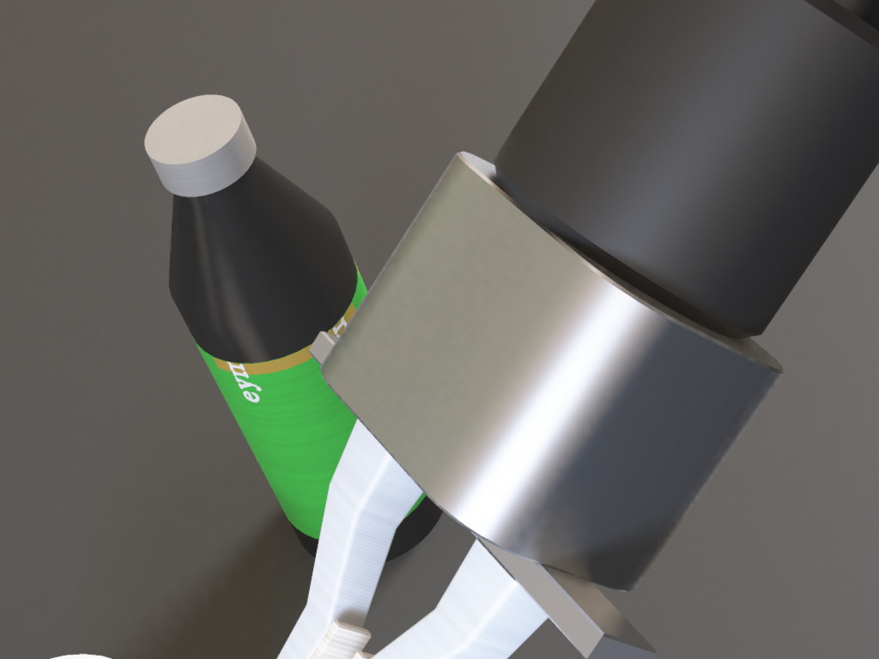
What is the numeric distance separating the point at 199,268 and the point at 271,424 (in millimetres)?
64

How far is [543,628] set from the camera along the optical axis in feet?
2.191

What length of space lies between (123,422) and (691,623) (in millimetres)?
248

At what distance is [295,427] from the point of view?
655mm

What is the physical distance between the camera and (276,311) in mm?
620

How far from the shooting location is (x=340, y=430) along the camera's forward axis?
659 mm

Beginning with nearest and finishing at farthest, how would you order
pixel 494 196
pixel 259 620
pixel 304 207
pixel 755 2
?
pixel 755 2
pixel 494 196
pixel 304 207
pixel 259 620

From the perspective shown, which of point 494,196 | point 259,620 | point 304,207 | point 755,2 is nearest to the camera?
point 755,2

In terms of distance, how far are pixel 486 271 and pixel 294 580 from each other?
33.3cm

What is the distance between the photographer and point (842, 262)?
74.2 cm

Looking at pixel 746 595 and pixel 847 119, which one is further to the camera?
pixel 746 595

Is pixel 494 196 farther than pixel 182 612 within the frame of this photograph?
No

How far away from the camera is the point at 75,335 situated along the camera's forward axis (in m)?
0.830

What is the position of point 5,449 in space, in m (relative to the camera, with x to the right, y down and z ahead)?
(-0.167, 0.046, 0.796)

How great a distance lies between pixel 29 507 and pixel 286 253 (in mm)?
207

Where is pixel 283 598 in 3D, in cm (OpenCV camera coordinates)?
(-5.3, 9.2, 70.7)

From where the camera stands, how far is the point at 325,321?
632 mm

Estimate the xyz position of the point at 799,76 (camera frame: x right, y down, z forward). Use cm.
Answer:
(6.5, -4.6, 37.5)

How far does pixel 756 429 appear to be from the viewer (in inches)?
27.58

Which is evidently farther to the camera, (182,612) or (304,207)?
(182,612)

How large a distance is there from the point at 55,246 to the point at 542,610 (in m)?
0.524

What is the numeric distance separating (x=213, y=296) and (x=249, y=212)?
29 mm

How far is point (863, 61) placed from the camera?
37.7cm
